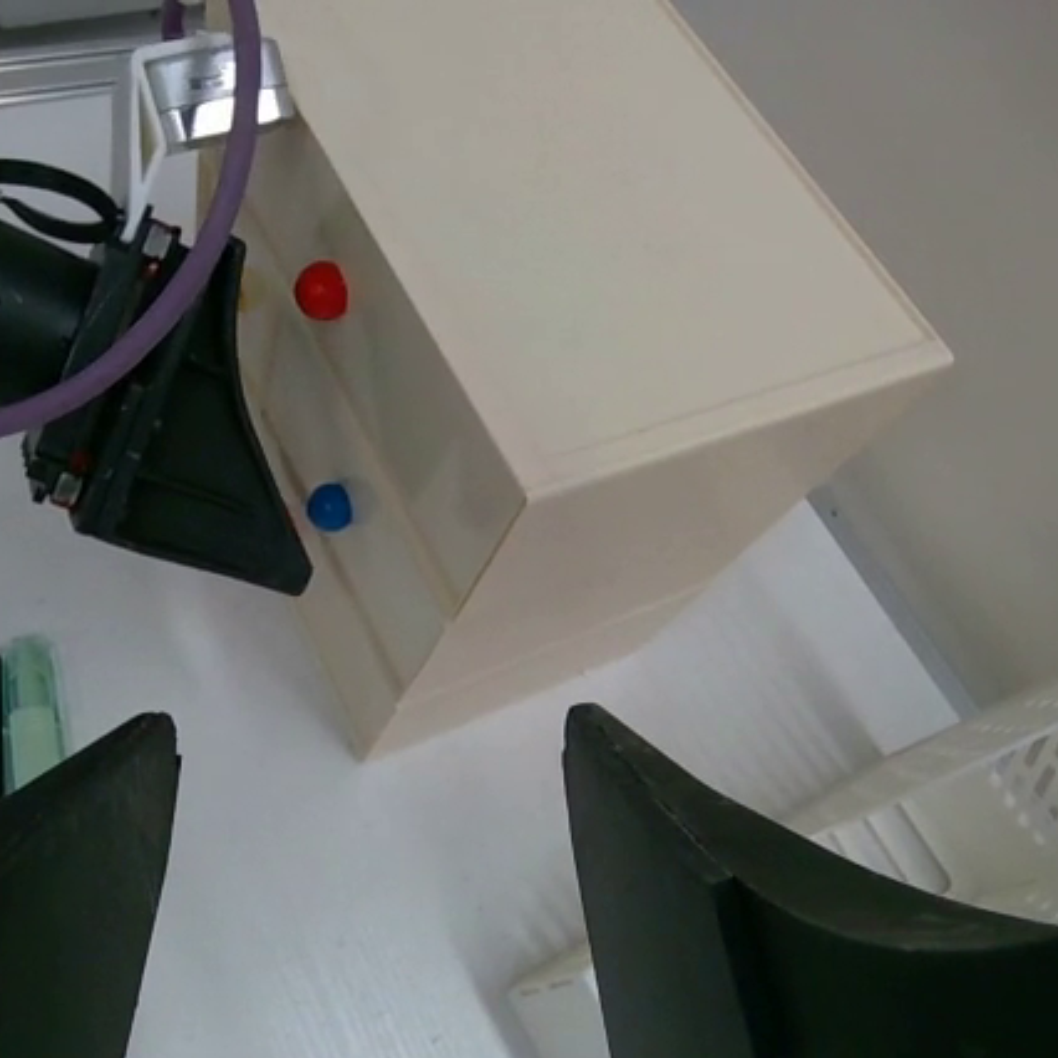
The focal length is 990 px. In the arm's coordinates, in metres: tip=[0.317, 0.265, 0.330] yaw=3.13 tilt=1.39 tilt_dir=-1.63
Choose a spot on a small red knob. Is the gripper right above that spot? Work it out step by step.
Small red knob: at (319, 286)
Where the gripper would land: (217, 998)
Error right in the image ≈ 0.000 m
Error up in the image ≈ 0.189 m
Image right, in the arm's axes = (cos(yaw), sin(yaw)) = (cos(3.13), sin(3.13)) = (-1.000, 0.012)
Image up, in the arm's axes = (-sin(yaw), cos(yaw)) = (-0.012, -1.000)
Move = error right × image right + error up × image up = 0.000 × (-1.000, 0.012) + 0.189 × (-0.012, -1.000) = (-0.002, -0.189) m
Target = tip + move = (0.317, 0.265) + (-0.002, -0.189) = (0.315, 0.076) m
Length of the move = √((-0.002)² + (-0.189)²) = 0.189 m
Lined up (within 0.02 m)? 0.189 ≥ 0.02, so no
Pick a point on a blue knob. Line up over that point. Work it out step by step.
Blue knob: at (331, 510)
Where the gripper would land: (217, 998)
Error right in the image ≈ 0.019 m
Error up in the image ≈ 0.160 m
Image right, in the arm's axes = (cos(yaw), sin(yaw)) = (cos(3.13), sin(3.13)) = (-1.000, 0.012)
Image up, in the arm's axes = (-sin(yaw), cos(yaw)) = (-0.012, -1.000)
Move = error right × image right + error up × image up = 0.019 × (-1.000, 0.012) + 0.160 × (-0.012, -1.000) = (-0.021, -0.160) m
Target = tip + move = (0.317, 0.265) + (-0.021, -0.160) = (0.296, 0.105) m
Length of the move = √((-0.021)² + (-0.160)²) = 0.161 m
Lined up before moving (within 0.02 m)? 0.161 ≥ 0.02, so no
